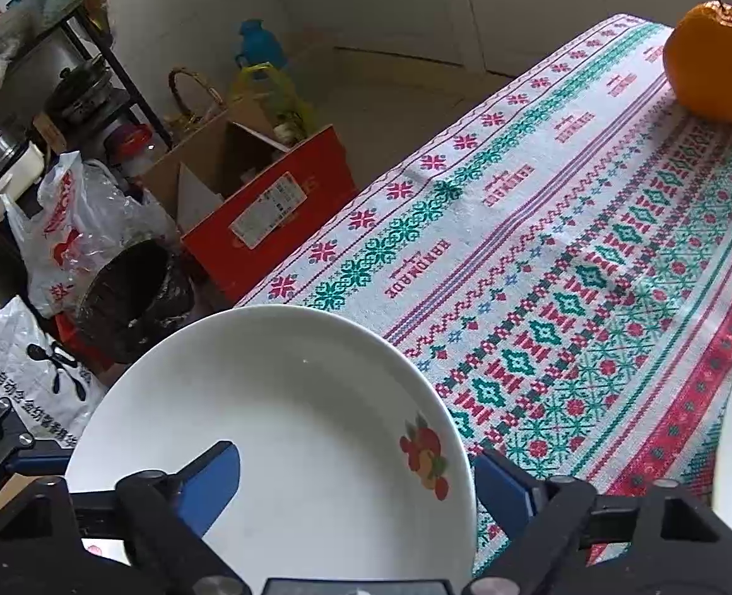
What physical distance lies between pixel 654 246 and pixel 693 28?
0.149 m

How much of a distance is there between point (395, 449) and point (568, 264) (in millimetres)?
117

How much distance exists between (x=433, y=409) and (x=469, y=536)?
0.040 meters

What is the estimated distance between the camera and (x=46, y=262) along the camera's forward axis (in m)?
0.964

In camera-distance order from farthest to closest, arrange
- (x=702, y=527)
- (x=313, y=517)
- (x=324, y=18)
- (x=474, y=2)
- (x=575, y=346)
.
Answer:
1. (x=324, y=18)
2. (x=474, y=2)
3. (x=575, y=346)
4. (x=313, y=517)
5. (x=702, y=527)

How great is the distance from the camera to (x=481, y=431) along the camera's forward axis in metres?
0.168

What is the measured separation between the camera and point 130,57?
4.112 feet

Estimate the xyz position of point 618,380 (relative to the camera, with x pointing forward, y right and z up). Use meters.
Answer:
(0.162, 0.099, -0.030)

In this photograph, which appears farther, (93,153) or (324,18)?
(324,18)

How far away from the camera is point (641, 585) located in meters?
0.049

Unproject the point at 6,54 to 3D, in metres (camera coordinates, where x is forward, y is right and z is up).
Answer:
(0.733, -0.811, 0.589)

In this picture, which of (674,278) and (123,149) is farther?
(123,149)

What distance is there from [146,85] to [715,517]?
5.492 feet

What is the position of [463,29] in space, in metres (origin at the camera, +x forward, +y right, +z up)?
(1.092, 0.259, 0.720)

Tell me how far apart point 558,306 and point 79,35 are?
5.097 feet

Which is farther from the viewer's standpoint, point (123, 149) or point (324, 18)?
point (324, 18)

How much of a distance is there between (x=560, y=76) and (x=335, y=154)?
50.8 centimetres

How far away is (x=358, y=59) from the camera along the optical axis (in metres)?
1.488

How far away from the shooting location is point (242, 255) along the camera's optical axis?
29.73 inches

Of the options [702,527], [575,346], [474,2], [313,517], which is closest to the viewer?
[702,527]

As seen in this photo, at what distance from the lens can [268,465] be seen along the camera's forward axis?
0.534 feet

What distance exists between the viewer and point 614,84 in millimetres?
269

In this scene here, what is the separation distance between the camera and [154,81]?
4.399 ft
